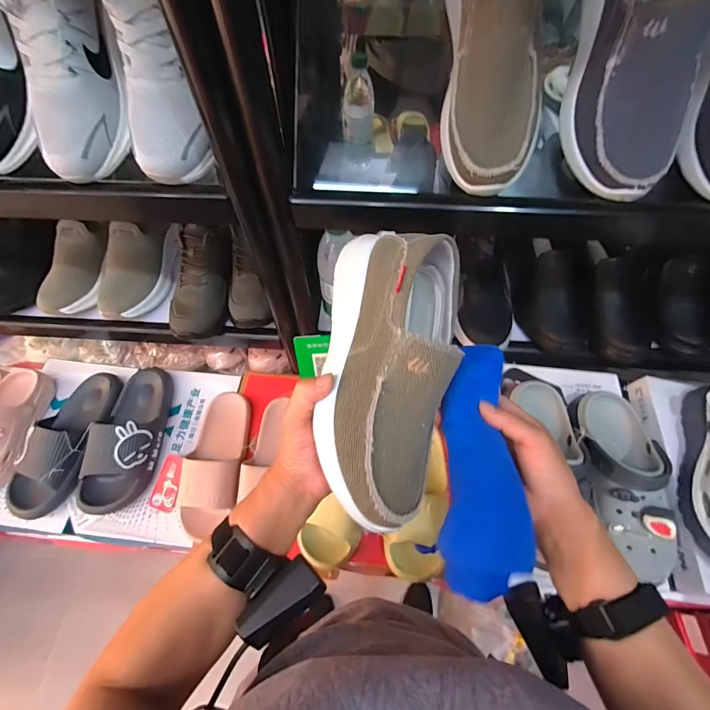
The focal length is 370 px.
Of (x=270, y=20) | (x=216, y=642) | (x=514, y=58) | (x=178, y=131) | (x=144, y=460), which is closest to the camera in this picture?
(x=216, y=642)

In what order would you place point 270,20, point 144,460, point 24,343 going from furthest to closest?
point 24,343
point 144,460
point 270,20

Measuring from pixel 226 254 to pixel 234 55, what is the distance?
382 millimetres

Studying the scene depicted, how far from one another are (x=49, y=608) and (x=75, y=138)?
1.87m

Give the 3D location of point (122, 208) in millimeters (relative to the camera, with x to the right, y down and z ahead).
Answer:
(-373, -235, 591)

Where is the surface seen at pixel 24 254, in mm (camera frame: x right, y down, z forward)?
(-590, -179, 658)

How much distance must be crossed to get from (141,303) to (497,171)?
61.0cm

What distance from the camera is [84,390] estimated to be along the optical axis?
70.8 cm

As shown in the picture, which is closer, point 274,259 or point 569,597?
point 569,597

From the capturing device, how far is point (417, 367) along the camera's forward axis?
0.961ft

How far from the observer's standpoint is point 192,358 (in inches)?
30.37

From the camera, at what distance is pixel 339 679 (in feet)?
0.70

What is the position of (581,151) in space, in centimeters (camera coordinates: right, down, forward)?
(23.8, -21.4, 38.8)

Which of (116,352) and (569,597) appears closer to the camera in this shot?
(569,597)

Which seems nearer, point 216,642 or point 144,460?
point 216,642

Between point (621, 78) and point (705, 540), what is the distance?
1.754 feet

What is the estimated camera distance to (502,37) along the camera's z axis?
0.32 metres

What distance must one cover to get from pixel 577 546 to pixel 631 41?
44.6 cm

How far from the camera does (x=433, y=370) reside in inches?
11.56

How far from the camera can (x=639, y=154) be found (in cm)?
36.6

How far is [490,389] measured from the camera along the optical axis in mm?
351

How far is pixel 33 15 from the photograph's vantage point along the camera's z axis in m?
0.33

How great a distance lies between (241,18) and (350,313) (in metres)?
0.23
